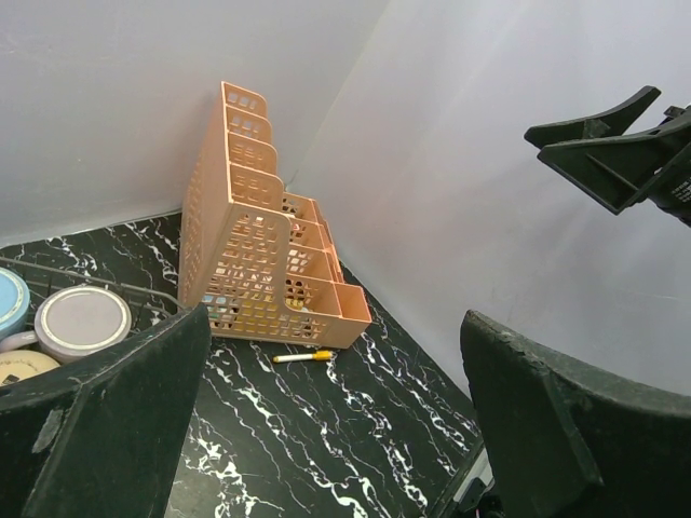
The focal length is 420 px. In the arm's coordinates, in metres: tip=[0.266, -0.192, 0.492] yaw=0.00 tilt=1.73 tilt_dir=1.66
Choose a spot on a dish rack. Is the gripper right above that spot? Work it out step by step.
Dish rack: at (257, 250)
Where the gripper would land: below the image
Gap right in the image ~ 0.020 m
Gap up in the image ~ 0.347 m
Image right, in the arm's axes = (cos(yaw), sin(yaw)) = (cos(0.00), sin(0.00)) = (1.000, 0.000)
Image up, in the arm's axes = (-sin(yaw), cos(yaw)) = (0.000, 1.000)
Move = gap right * image right + gap up * image up = 0.020 * (1.000, 0.000) + 0.347 * (0.000, 1.000) = (0.020, 0.347) m
Goal = tip + move = (0.266, -0.192) + (0.020, 0.347) = (0.286, 0.155) m
Distance to move = sqrt(0.020**2 + 0.347**2) = 0.348 m
Lined up (within 0.02 m)? 0.348 >= 0.02, so no
